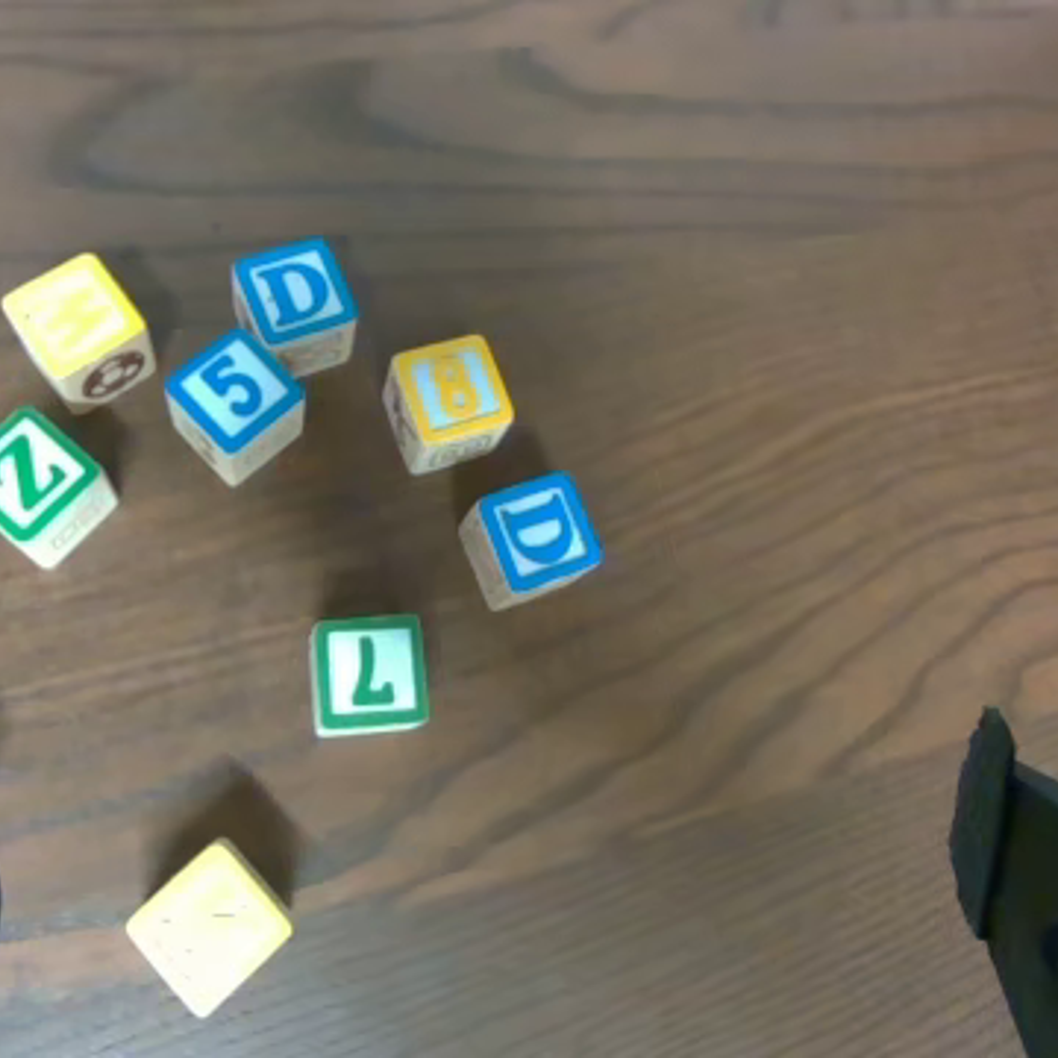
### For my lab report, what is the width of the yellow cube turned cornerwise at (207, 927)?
Approximately 32 millimeters.

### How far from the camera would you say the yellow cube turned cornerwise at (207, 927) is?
I'd say 239 millimeters.

